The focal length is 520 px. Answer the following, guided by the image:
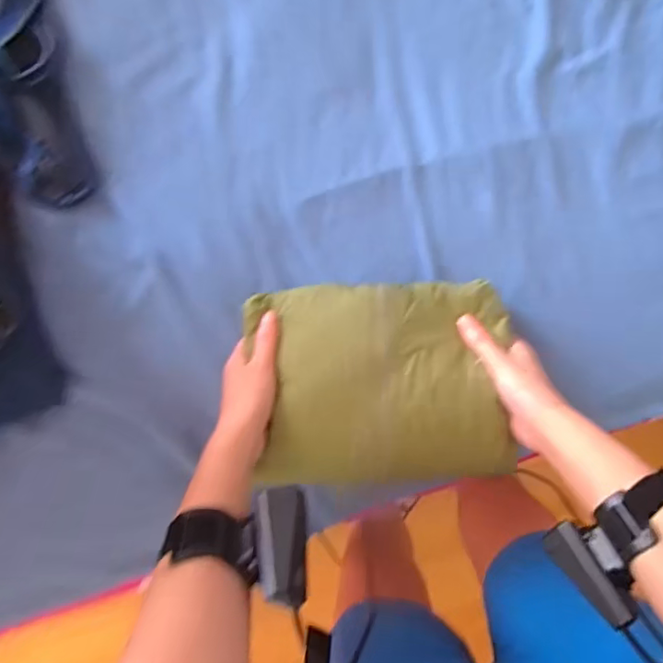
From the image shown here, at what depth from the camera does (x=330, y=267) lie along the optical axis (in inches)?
21.15

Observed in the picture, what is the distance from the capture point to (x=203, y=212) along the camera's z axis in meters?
0.527

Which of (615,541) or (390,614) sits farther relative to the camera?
(390,614)

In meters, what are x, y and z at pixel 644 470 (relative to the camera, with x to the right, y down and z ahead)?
(0.218, 0.095, 0.369)

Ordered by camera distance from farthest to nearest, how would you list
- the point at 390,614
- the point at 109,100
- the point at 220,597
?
the point at 390,614, the point at 109,100, the point at 220,597

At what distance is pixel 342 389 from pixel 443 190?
0.744ft

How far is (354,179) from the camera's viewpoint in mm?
523

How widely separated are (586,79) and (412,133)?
0.188 meters

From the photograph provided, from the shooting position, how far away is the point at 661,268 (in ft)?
1.750

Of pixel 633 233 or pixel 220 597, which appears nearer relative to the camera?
pixel 220 597

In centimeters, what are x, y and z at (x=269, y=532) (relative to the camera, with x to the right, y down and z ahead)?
(-4.1, 13.3, 37.1)

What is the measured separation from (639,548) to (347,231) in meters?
0.354

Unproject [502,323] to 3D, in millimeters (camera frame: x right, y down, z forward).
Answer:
(158, -9, 481)

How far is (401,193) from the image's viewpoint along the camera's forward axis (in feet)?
1.714

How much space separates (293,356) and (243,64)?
0.300 meters

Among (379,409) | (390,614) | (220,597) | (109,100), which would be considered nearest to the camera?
(220,597)

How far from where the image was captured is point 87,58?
0.502 meters

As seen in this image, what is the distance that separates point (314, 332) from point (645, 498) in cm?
27.6

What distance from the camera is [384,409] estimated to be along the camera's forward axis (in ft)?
1.514

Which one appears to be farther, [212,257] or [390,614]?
[390,614]

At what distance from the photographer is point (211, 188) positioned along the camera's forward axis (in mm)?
523

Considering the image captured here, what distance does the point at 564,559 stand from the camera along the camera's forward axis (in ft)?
1.272

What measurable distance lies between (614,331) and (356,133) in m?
0.338
